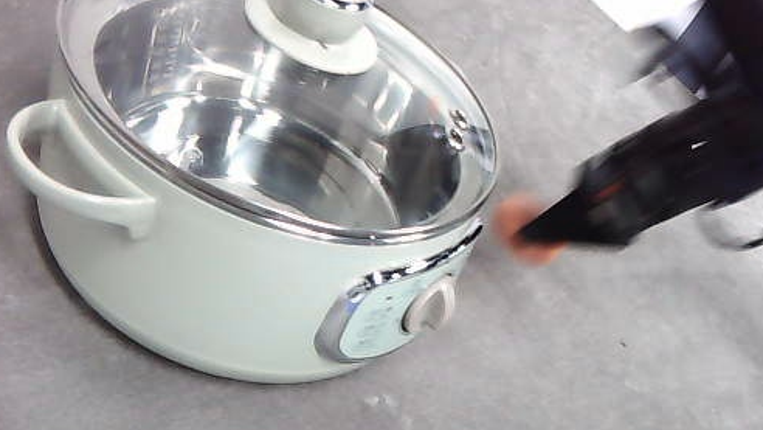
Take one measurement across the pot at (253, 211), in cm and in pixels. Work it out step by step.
Real size ≈ 22.3 cm
Opposite edges: (50, 88), (476, 239)
Apparent size = √((476 − 50)² + (239 − 88)²) = 452 px
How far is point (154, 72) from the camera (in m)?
0.409
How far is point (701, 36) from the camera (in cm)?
39.5
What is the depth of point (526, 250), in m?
0.595
